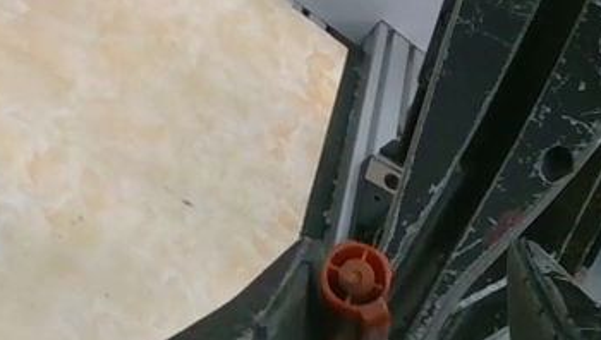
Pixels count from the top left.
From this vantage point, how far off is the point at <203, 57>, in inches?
Looks like 24.0in.

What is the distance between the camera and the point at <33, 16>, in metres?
Maybe 0.528m.

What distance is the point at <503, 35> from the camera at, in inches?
The point at <503, 35> sits about 7.2in away.

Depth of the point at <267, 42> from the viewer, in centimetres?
Maybe 67.0cm.

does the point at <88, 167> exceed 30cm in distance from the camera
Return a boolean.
true

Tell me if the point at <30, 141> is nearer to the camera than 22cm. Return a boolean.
false

